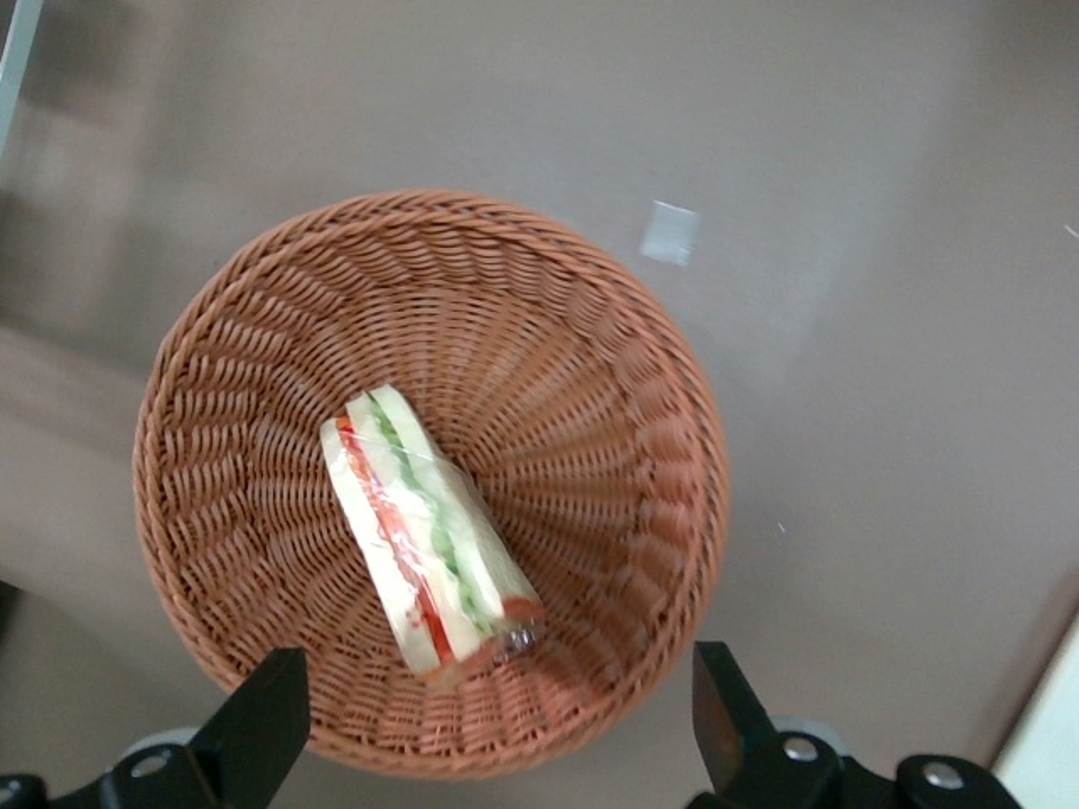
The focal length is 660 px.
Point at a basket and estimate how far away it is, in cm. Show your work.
Pixel: (663, 386)
Edge pixels: (184, 312), (679, 654)
Apparent size = √((679 - 184)² + (654 - 312)²) = 602 px
Physical size ≈ 29.4 cm
Distance = focal length × physical size / apparent size = 660 × 29.4 / 602 = 32.2 cm
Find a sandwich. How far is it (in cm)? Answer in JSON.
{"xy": [425, 535], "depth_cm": 28.3}
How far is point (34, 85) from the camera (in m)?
0.358
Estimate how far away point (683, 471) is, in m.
0.325
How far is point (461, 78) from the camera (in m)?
0.352
